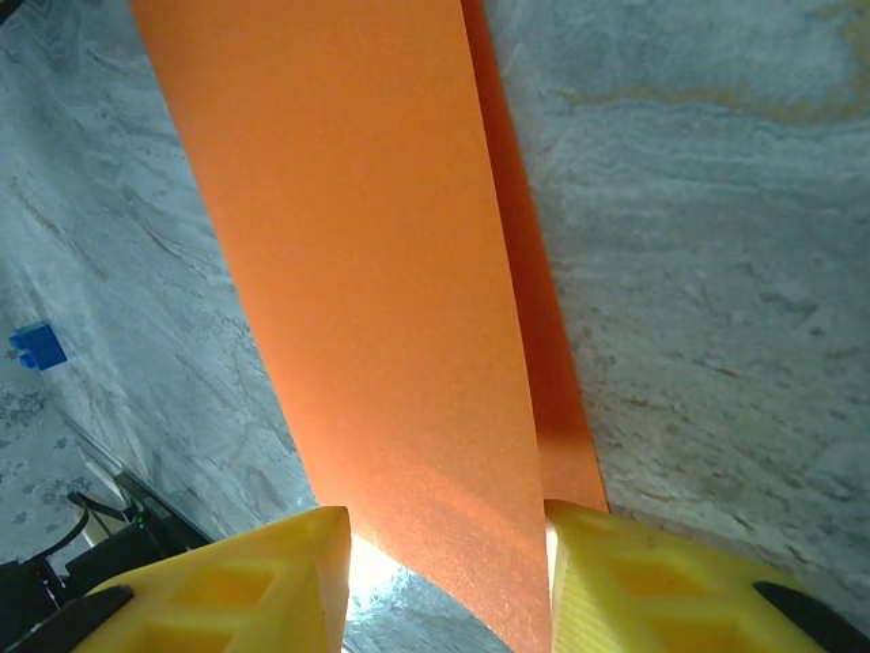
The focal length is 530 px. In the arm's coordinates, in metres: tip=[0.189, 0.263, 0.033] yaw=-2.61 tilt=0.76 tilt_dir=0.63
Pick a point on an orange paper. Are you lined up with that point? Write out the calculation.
Orange paper: pixel (373, 230)
Where the gripper would land if lowered straight down: (504, 473)
Gap right in the image ≈ -0.033 m
Gap up in the image ≈ 0.043 m
Image right, in the arm's axes = (cos(yaw), sin(yaw)) = (cos(-2.61), sin(-2.61)) = (-0.862, -0.507)
Image up, in the arm's axes = (-sin(yaw), cos(yaw)) = (0.507, -0.862)
Move = gap right × image right + gap up × image up = -0.033 × (-0.862, -0.507) + 0.043 × (0.507, -0.862) = (0.050, -0.020) m
Goal = tip + move = (0.189, 0.263) + (0.050, -0.020) = (0.239, 0.243) m
Distance to move = √(0.050² + (-0.020)²) = 0.054 m
Lined up (within 0.02 m)? 0.054 ≥ 0.02, so no
